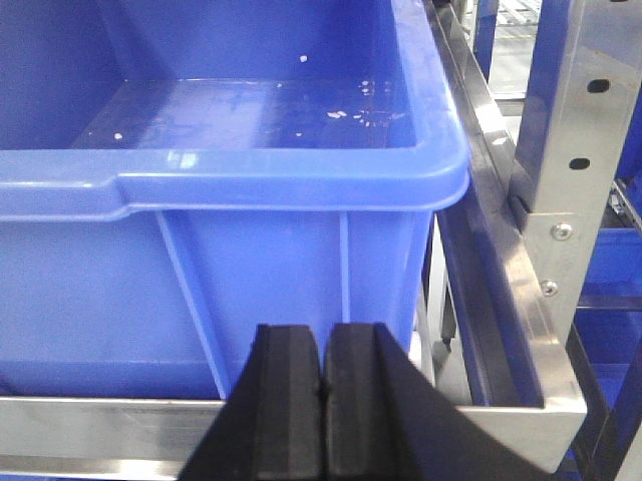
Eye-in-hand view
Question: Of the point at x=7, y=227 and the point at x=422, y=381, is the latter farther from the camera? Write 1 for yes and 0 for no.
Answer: 0

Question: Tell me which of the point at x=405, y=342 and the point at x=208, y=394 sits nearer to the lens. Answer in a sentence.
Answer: From the camera's viewpoint, the closer of the point at x=405, y=342 and the point at x=208, y=394 is the point at x=405, y=342.

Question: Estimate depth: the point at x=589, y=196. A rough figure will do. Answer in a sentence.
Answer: From where the picture was taken, the point at x=589, y=196 is about 325 mm away.

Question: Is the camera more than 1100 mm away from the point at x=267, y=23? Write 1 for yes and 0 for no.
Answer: 0

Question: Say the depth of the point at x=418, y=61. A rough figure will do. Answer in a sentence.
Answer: The distance between the camera and the point at x=418, y=61 comes out to 218 mm.

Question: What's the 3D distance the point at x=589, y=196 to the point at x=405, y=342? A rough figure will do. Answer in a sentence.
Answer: A string stretched from the point at x=589, y=196 to the point at x=405, y=342 would measure 180 mm.

